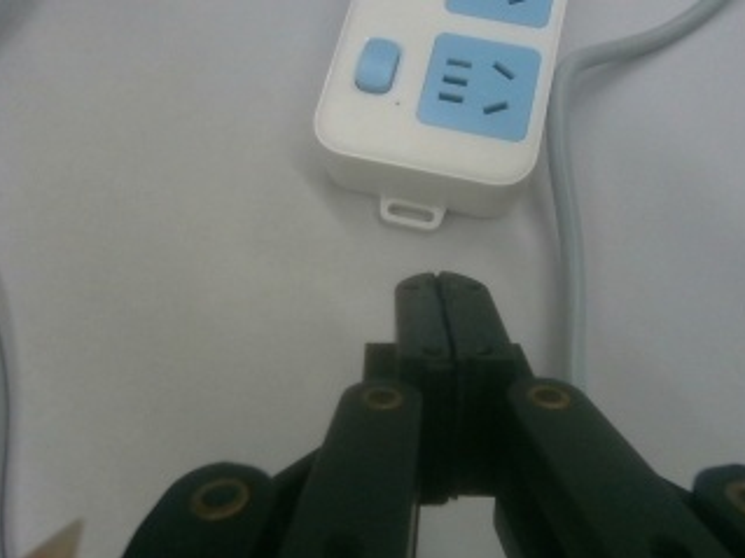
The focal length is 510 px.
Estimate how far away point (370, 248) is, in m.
0.18
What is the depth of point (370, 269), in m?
0.18
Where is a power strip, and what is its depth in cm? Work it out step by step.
Location: (430, 110)
Opposite edges: (316, 114), (545, 114)
Apparent size = 545 - 316 = 229 px
Real size ≈ 7.1 cm
Depth = focal length × real size / apparent size = 510 × 7.1 / 229 = 15.8 cm
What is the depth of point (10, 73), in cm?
20.0
